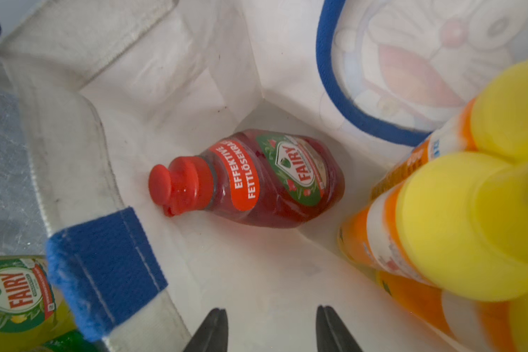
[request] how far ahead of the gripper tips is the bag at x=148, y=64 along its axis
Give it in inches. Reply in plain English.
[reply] Ignoring sideways offset, the bag at x=148, y=64 is ahead of the fingertips along the approach axis by 3.0 in.
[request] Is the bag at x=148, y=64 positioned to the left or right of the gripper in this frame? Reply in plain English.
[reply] Aligning the TCP with the bag at x=148, y=64 requires a shift to the left.
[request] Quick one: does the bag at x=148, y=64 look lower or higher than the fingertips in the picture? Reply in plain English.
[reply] The bag at x=148, y=64 is higher in the picture.
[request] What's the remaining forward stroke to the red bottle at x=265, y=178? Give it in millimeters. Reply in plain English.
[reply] The fingertips would draw even with the red bottle at x=265, y=178 after a forward move of 105 mm.
